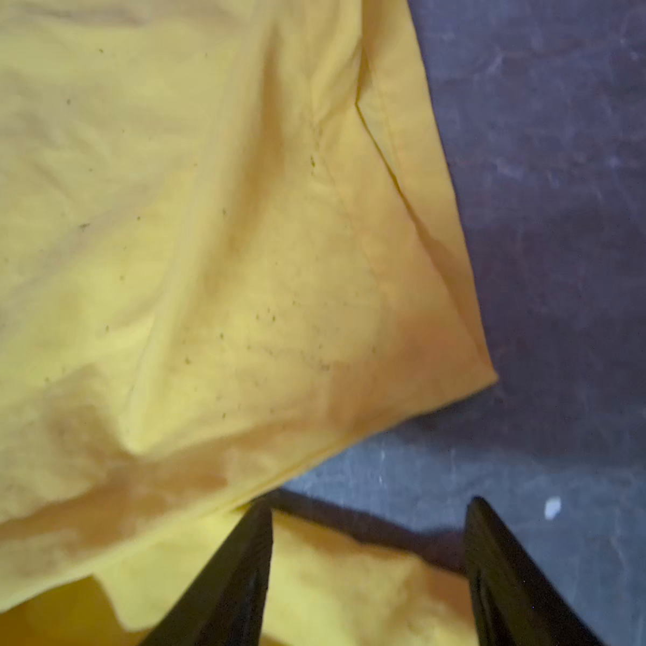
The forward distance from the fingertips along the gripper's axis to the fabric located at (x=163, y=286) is 8.2 centimeters.
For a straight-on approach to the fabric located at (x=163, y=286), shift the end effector 8.3 centimeters to the left and 2.9 centimeters up.
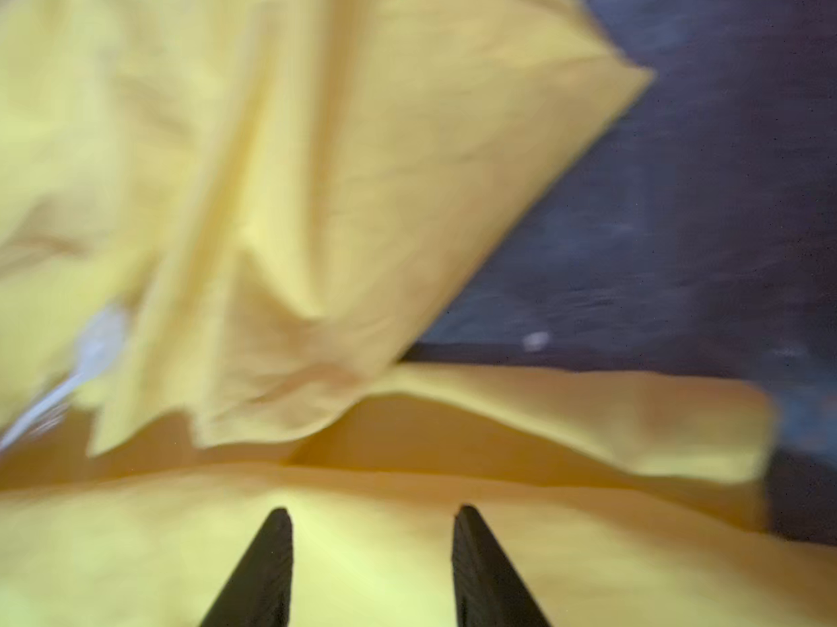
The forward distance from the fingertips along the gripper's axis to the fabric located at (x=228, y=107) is 14.5 centimeters.
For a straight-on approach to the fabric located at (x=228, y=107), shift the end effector 5.7 centimeters to the left and 6.1 centimeters up.
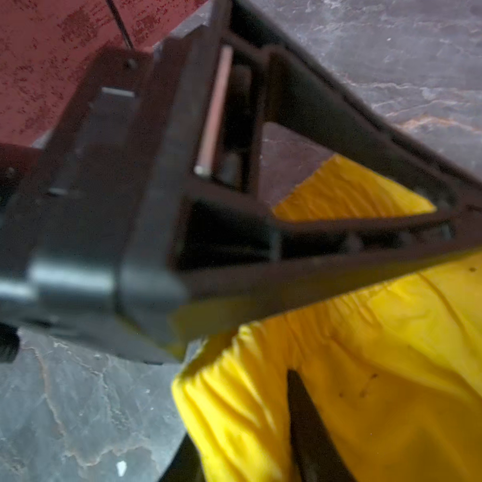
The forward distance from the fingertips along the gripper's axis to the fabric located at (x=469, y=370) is 1.7 centimeters.
